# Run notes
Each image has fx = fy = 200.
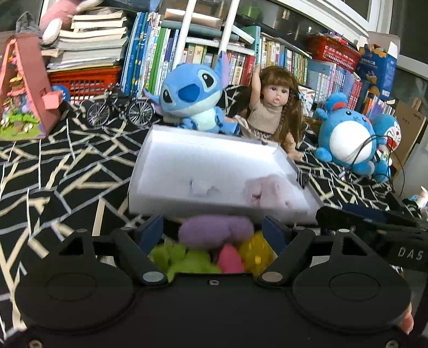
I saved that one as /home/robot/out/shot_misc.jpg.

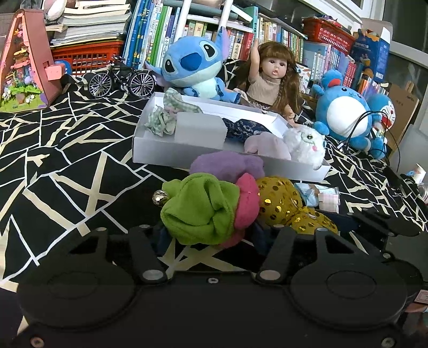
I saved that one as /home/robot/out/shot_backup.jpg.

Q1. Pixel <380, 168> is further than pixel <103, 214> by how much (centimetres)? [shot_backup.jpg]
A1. 31.4 cm

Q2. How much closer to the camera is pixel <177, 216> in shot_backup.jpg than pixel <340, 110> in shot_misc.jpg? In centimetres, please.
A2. 42.3 cm

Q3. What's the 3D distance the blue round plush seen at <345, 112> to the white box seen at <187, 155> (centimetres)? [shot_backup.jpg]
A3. 52.3 cm

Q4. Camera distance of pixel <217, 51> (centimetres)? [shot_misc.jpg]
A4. 51.2 cm

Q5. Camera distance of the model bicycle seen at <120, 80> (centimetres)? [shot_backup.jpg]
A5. 43.2 cm

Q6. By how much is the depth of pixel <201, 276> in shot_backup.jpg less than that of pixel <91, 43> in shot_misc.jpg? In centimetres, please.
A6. 29.3 cm

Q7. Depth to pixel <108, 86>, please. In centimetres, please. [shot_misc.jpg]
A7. 42.7 cm

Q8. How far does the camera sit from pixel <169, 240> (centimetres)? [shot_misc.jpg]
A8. 23.0 cm

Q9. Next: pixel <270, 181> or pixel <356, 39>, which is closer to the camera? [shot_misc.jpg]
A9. pixel <270, 181>

